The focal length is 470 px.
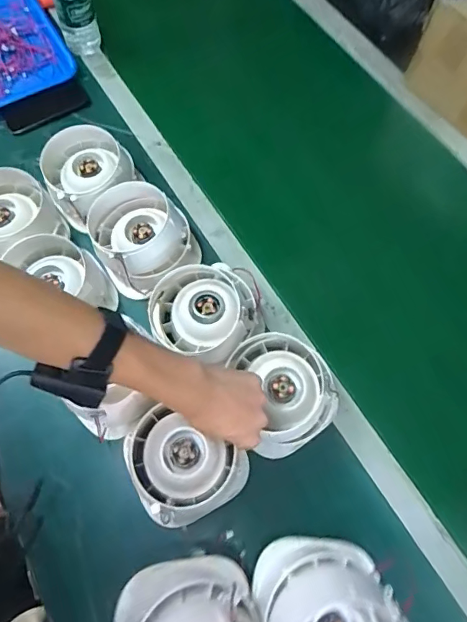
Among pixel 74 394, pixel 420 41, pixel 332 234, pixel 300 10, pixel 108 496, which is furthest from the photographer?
pixel 332 234

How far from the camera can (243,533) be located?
577 mm

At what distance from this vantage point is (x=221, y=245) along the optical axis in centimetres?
72.0

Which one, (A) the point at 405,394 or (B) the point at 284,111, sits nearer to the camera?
(B) the point at 284,111

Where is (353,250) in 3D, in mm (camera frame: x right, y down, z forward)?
(297, -151, 1146)

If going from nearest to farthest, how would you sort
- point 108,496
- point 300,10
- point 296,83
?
point 108,496
point 300,10
point 296,83

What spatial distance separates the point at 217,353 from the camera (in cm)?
56.0

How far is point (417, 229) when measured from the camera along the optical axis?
42.38 inches

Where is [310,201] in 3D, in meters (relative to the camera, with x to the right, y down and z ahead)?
(0.185, -0.265, 1.106)

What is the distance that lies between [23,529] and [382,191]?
931mm

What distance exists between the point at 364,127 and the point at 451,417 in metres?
0.676

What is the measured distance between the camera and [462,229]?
1021mm

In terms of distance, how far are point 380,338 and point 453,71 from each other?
66.3 centimetres

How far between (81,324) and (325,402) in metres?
0.323

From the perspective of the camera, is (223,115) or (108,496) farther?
(223,115)

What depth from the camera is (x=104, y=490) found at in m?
0.596

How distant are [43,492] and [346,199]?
856 millimetres

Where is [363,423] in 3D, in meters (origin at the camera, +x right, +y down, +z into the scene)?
(0.171, 0.146, 0.632)

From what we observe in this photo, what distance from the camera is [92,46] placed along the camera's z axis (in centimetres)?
82.1

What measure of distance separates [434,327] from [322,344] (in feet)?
0.888

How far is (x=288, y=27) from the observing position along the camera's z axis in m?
0.897

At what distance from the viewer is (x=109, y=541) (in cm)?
57.8
